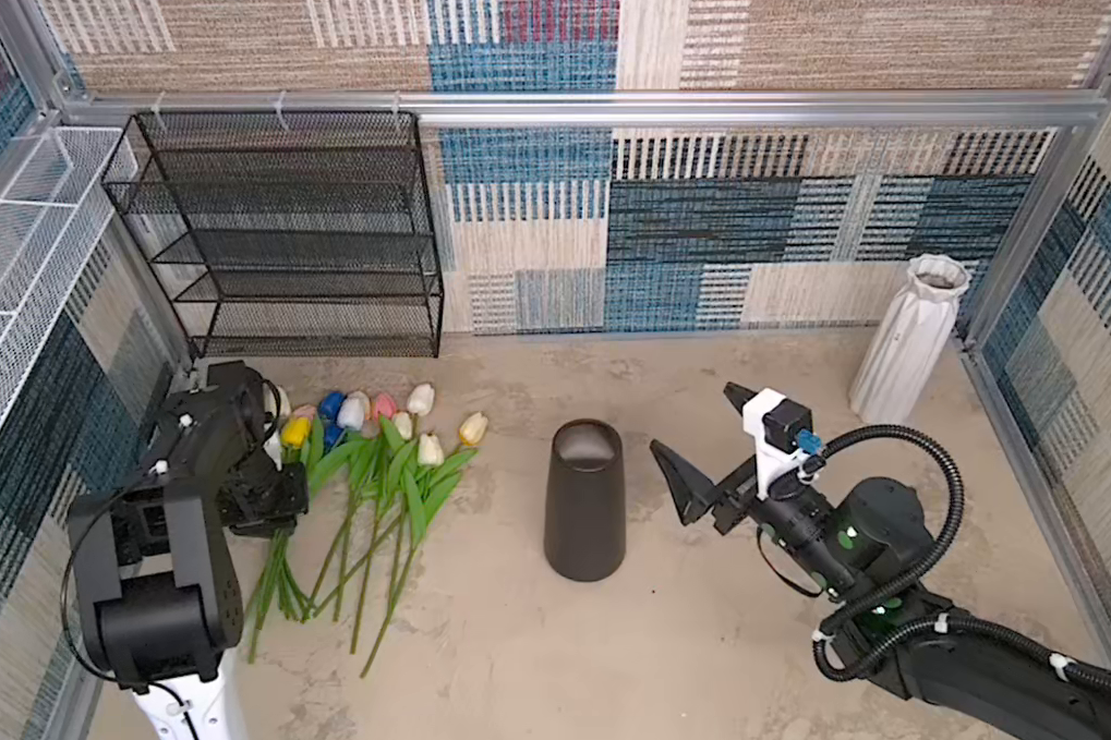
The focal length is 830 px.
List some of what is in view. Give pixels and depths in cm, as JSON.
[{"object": "black tapered vase", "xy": [584, 540], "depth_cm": 97.4}, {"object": "black wire shelf rack", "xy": [265, 233], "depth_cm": 112.6}]
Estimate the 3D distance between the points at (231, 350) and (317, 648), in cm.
51.3
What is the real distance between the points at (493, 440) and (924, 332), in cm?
55.3
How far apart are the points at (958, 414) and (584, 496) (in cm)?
59.8
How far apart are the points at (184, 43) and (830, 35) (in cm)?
72.3
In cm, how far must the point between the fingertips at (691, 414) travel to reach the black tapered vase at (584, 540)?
26.5
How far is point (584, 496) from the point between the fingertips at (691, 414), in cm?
18.2
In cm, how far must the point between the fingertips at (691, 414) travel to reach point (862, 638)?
24.3
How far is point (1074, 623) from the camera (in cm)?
95.2
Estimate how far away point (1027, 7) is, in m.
0.92
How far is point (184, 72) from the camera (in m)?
0.94
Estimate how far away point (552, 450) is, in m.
0.85
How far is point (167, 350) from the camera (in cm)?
123.0
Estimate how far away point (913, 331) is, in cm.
100.2
